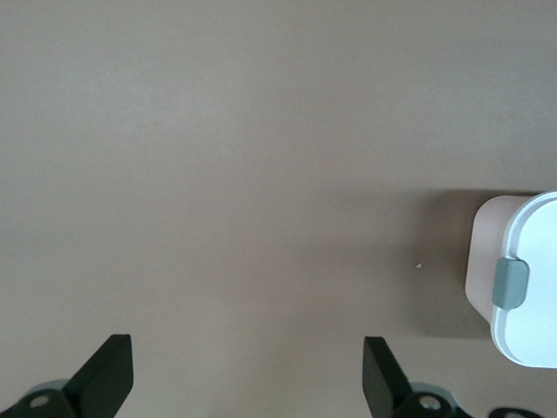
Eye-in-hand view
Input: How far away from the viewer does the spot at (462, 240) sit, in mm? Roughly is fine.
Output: Maybe 649 mm.
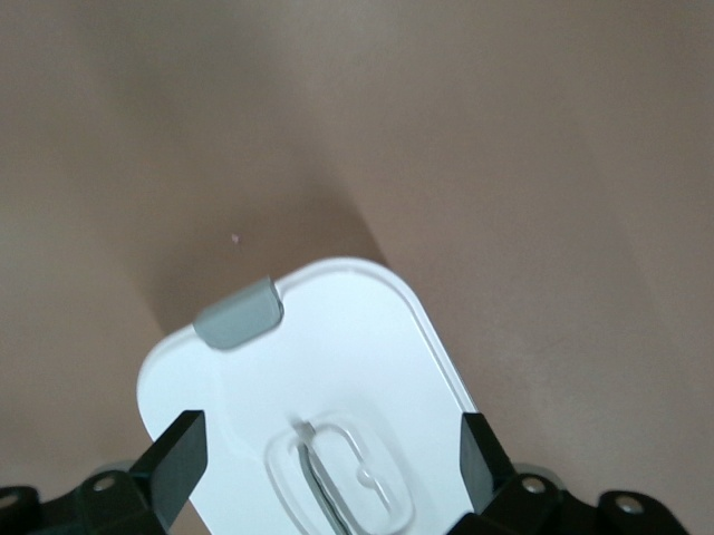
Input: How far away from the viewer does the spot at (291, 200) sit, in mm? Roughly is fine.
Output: Maybe 447 mm.
